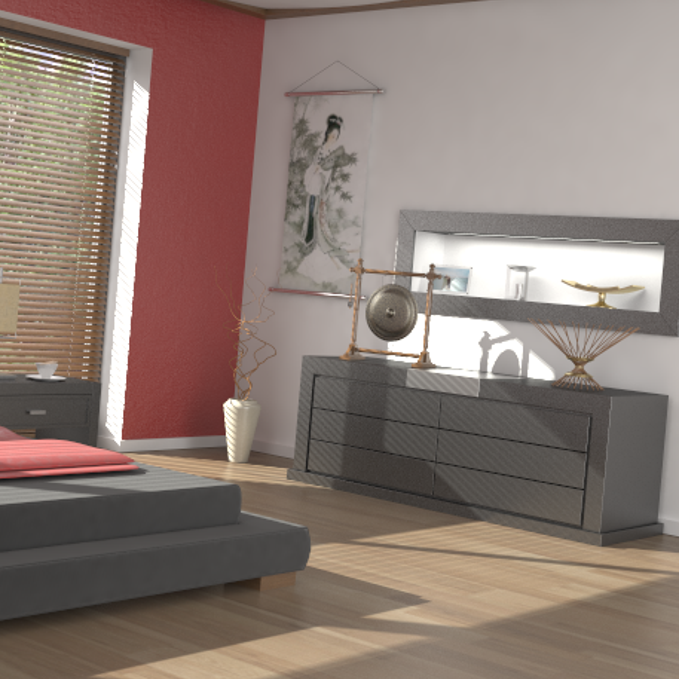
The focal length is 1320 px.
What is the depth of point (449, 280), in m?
6.664
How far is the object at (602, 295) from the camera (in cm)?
614.4
